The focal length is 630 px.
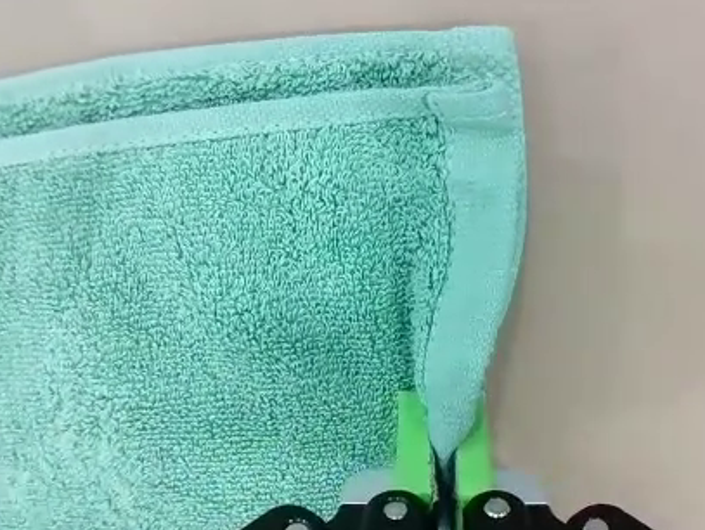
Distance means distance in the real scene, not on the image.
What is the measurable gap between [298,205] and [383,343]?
0.036 metres

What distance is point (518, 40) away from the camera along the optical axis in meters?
0.146

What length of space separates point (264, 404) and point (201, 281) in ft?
0.105

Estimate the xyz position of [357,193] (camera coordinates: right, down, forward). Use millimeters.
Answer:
(1, -16, 136)

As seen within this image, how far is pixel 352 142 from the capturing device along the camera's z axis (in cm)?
13.5

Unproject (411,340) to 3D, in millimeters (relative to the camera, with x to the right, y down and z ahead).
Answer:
(13, 17, 139)

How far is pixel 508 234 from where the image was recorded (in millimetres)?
131

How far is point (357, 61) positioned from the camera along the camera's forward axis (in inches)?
5.29

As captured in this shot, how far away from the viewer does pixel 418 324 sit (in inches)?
5.43

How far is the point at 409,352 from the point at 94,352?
7.9 cm

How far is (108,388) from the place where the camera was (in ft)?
0.492

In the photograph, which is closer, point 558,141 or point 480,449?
point 480,449

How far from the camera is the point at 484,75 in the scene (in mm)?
132

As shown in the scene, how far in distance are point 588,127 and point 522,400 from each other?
7.4cm

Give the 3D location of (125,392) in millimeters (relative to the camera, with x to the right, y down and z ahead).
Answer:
(-57, 32, 149)

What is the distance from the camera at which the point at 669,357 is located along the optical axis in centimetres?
15.5

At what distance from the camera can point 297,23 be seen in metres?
0.151

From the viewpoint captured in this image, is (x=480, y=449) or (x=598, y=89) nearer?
(x=480, y=449)

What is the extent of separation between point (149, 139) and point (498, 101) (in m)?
0.080

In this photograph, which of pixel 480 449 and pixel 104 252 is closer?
pixel 480 449
